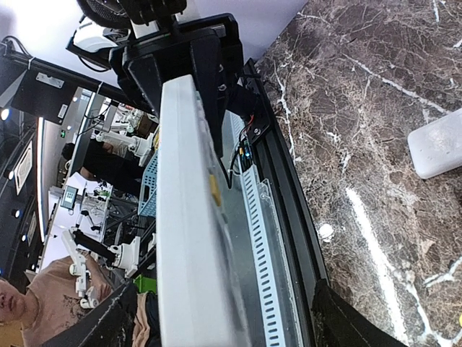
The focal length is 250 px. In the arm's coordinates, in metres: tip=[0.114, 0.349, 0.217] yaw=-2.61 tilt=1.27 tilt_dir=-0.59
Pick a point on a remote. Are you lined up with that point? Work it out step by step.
Remote: at (186, 239)
Spot straight below the gripper: (394, 289)
Error right in the picture ≈ 0.025 m (measured parallel to the ground, though from here the point appears left of the landing spot)
Error up in the picture ≈ 0.014 m
Picture right, in the arm's axes = (cos(yaw), sin(yaw)) = (cos(-2.61), sin(-2.61)) = (-0.862, -0.507)
Picture up, in the arm's axes = (-sin(yaw), cos(yaw)) = (0.507, -0.862)
Move = error right × picture right + error up × picture up = 0.025 × (-0.862, -0.507) + 0.014 × (0.507, -0.862) = (-0.014, -0.025) m
New position = tip + move = (0.114, 0.349) + (-0.014, -0.025) = (0.100, 0.324) m
Length of the move = √((-0.014)² + (-0.025)²) = 0.029 m
Lined up (within 0.02 m)? 0.029 ≥ 0.02, so no
